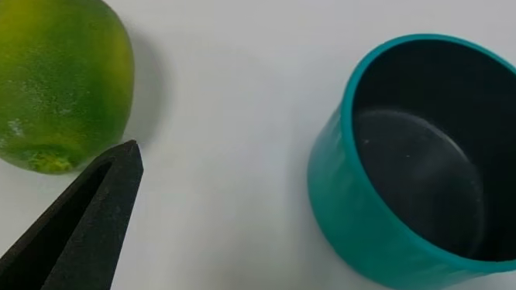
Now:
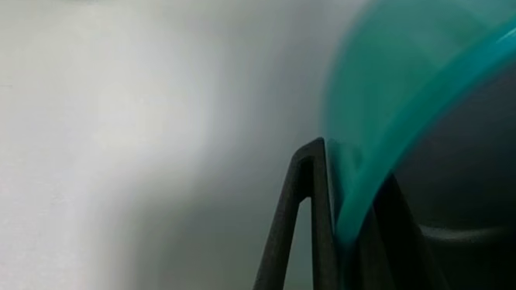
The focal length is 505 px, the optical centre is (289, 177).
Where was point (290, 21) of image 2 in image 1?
[230, 170]
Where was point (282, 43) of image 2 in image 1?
[226, 184]
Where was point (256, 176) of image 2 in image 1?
[219, 268]
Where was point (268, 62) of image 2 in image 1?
[218, 196]
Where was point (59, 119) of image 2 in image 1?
hidden
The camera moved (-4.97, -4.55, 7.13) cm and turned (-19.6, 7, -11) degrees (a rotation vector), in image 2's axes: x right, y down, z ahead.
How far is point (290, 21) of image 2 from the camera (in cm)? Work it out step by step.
Same point in image 1: (230, 170)
Lens distortion: small
Corrected for the turn = (230, 170) rotated by (19.6, -7, 11) degrees = (180, -31)
Parallax in x = 180 - 290 = -110 px
Pixels from centre = 180 - 289 = -109 px
Depth = (focal length * move right - pixels from centre * move ahead) / parallax = (505 * (-4.97) - (-109) * 7.13) / (-110) = (-2509.85 - (-777.17)) / (-110) = -1732.68 / (-110) = 15.8 cm
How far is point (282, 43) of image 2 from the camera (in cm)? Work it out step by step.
Same point in image 1: (226, 184)
Lens distortion: small
Corrected for the turn = (226, 184) rotated by (19.6, -7, 11) degrees = (173, -16)
Parallax in x = 173 - 282 = -109 px
Pixels from centre = 173 - 289 = -116 px
Depth = (focal length * move right - pixels from centre * move ahead) / parallax = (505 * (-4.97) - (-116) * 7.13) / (-109) = (-2509.85 - (-827.08)) / (-109) = -1682.77 / (-109) = 15.4 cm
